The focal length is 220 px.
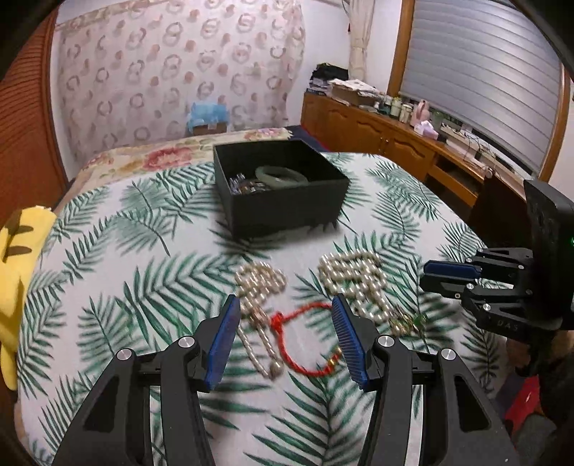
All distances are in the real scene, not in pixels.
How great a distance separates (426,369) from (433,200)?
0.390 meters

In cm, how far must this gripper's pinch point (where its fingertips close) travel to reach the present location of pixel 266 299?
5.1

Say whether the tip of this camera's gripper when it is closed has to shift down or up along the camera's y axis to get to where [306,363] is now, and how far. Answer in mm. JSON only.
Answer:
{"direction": "down", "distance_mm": 52}

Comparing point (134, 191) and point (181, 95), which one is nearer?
point (134, 191)

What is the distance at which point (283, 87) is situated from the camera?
175.4 centimetres

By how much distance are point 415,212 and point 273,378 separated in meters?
0.312

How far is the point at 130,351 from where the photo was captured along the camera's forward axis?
6.2 centimetres

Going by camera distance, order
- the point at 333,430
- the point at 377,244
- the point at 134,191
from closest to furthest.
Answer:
the point at 333,430 < the point at 377,244 < the point at 134,191

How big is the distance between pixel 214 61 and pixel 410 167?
71.07 inches

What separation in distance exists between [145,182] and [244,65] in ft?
6.357

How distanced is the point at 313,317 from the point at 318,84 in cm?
229.5

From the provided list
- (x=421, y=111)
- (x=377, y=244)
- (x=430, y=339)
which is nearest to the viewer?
(x=430, y=339)

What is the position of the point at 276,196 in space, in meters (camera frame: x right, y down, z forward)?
(-0.010, -0.043, 0.197)

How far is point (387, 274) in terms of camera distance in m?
0.209

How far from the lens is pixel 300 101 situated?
1965mm

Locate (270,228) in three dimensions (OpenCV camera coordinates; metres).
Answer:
(-0.016, -0.016, 0.225)

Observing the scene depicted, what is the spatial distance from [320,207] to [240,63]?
2.048m

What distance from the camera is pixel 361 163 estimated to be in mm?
403

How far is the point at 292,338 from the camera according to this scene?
156mm

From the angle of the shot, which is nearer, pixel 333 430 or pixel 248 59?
pixel 333 430

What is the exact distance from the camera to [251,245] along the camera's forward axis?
0.218 meters

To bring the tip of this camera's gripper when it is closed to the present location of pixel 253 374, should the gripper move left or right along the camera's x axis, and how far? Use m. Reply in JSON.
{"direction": "left", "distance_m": 0.023}

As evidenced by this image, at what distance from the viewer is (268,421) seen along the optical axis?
4.31 inches

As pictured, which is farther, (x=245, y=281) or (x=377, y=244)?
(x=377, y=244)

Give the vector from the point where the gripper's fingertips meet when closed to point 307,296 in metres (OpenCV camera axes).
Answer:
(0.018, 0.010, 0.054)

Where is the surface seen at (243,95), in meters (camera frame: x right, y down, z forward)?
(-0.400, -1.380, 1.691)

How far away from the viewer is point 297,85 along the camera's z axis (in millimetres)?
1826
